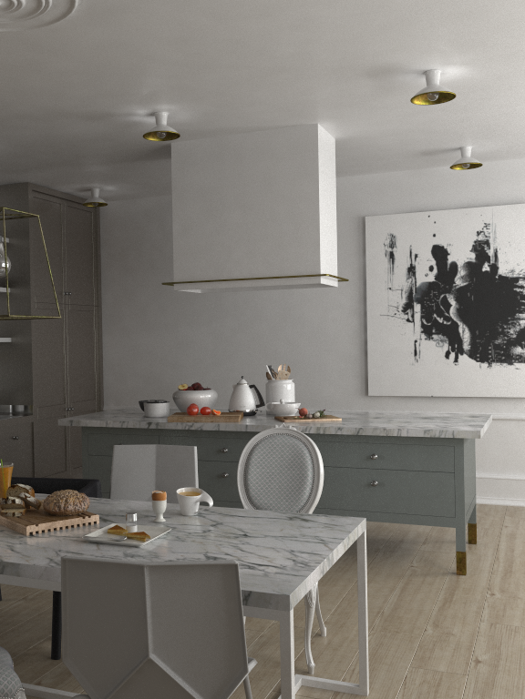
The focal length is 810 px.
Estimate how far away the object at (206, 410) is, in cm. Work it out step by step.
Edge pixels: (187, 408), (219, 415)
Real span ≈ 19.1 cm
Span in pixels = √((219 - 187)² + (415 - 408)²) = 33 px
Depth = focal length × real span / span in pixels = 810 × 19.1 / 33 = 468.8 cm
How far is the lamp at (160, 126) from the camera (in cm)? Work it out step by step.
Edge pixels: (143, 135), (180, 134)
Real span ≈ 19.5 cm
Span in pixels = √((180 - 143)² + (135 - 134)²) = 37 px
Depth = focal length × real span / span in pixels = 810 × 19.5 / 37 = 426.9 cm
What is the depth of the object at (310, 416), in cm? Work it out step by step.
Edge pixels: (293, 417), (330, 417)
Real span ≈ 20.5 cm
Span in pixels = 330 - 293 = 37 px
Depth = focal length × real span / span in pixels = 810 × 20.5 / 37 = 448.8 cm
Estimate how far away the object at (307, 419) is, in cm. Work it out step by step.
Edge pixels: (275, 419), (341, 418)
Real span ≈ 37.2 cm
Span in pixels = √((341 - 275)² + (419 - 418)²) = 66 px
Depth = focal length × real span / span in pixels = 810 × 37.2 / 66 = 456.5 cm
